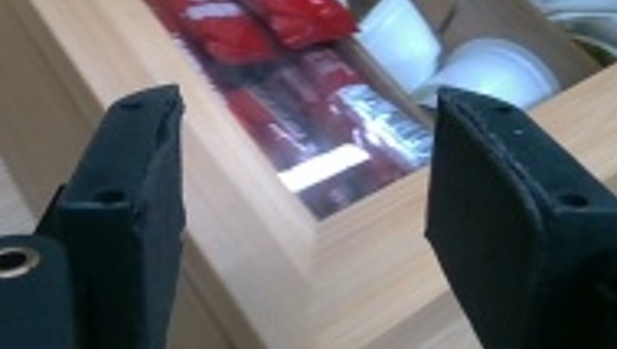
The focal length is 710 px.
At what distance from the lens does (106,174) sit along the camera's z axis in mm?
76

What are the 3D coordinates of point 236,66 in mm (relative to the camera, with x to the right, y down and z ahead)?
(-18, -27, 175)

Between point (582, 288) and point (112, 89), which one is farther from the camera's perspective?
point (112, 89)

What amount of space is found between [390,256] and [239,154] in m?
0.035

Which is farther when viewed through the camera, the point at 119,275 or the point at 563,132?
the point at 563,132

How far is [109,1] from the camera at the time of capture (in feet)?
0.519

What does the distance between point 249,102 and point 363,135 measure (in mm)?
33

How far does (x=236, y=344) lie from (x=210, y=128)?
4.3 cm

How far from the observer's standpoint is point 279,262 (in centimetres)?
13.2

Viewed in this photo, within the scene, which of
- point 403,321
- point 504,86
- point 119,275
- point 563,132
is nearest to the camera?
point 119,275

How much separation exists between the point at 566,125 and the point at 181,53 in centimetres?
9.6

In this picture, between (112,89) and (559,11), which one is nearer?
(112,89)

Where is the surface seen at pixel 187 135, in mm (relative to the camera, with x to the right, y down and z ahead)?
(-25, -8, 142)

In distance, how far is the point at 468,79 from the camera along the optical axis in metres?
0.238

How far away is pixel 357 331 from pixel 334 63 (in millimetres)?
86

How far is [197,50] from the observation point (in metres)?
0.175

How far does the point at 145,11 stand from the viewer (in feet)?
0.524

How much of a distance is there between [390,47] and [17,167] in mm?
126

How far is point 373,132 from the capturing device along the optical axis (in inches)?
7.14

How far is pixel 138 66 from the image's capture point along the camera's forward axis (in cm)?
14.9

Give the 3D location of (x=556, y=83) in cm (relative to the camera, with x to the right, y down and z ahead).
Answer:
(7.9, -3.0, 23.3)

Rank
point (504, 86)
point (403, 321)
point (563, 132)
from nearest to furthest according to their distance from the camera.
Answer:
point (403, 321) → point (563, 132) → point (504, 86)

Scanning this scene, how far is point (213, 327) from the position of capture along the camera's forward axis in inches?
5.46
